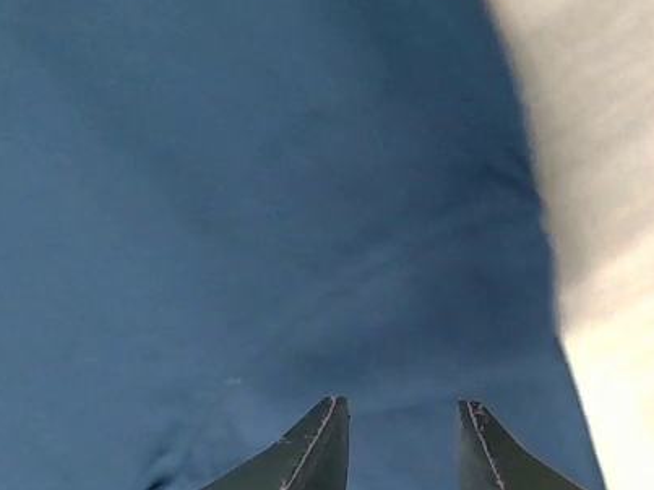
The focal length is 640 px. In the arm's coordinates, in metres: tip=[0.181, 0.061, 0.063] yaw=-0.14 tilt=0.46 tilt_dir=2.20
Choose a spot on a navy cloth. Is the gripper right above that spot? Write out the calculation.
Navy cloth: at (211, 190)
Where the gripper would land: (461, 307)
Gap right in the picture: about -0.083 m
Gap up in the picture: about 0.028 m
Picture right, in the arm's axes = (cos(yaw), sin(yaw)) = (cos(-0.14), sin(-0.14)) = (0.990, -0.140)
Picture up, in the arm's axes = (-sin(yaw), cos(yaw)) = (0.140, 0.990)
Move = gap right * picture right + gap up * picture up = -0.083 * (0.990, -0.140) + 0.028 * (0.140, 0.990) = (-0.078, 0.039) m
Target = tip + move = (0.181, 0.061) + (-0.078, 0.039) = (0.103, 0.100) m
Distance to move = sqrt((-0.078)^2 + 0.039^2) = 0.087 m
Lined up (within 0.02 m)? 0.087 >= 0.02, so no
